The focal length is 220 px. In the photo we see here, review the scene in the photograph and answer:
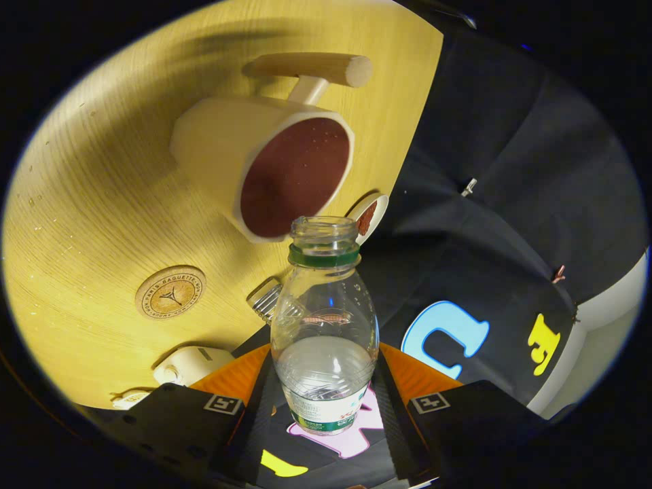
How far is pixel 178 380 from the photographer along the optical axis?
228mm

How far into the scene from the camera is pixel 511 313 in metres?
0.613

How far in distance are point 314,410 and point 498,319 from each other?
2.809 ft

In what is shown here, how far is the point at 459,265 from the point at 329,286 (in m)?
0.827

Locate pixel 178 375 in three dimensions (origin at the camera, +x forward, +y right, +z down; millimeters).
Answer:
(232, -235, 235)

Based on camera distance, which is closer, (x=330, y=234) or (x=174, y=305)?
(x=330, y=234)

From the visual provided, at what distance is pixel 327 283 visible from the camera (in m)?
0.098

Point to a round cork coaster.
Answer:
(170, 292)

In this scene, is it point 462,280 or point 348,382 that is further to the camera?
point 462,280

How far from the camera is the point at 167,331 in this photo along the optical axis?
0.226 meters

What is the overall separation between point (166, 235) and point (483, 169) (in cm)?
108.2

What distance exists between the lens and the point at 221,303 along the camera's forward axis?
313 millimetres

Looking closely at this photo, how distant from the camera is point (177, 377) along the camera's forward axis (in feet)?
0.757

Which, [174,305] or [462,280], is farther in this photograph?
[462,280]

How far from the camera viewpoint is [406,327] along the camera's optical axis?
2.007ft

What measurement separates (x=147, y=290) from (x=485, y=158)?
1.133 m

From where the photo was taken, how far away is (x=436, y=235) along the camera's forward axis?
0.834m

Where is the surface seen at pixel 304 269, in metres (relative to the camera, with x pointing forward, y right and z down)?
(0.099, -0.010, 0.013)
